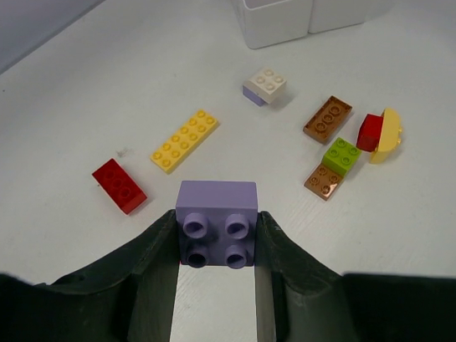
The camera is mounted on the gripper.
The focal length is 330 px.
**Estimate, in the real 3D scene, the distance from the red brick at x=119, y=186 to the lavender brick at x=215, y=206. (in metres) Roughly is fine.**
0.28 metres

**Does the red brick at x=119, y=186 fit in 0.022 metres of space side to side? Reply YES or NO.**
NO

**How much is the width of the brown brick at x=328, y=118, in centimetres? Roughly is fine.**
4 centimetres

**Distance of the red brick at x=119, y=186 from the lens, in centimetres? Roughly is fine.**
38 centimetres

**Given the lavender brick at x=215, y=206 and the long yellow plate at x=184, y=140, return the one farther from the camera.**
the long yellow plate

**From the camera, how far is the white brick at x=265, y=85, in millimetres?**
405 millimetres

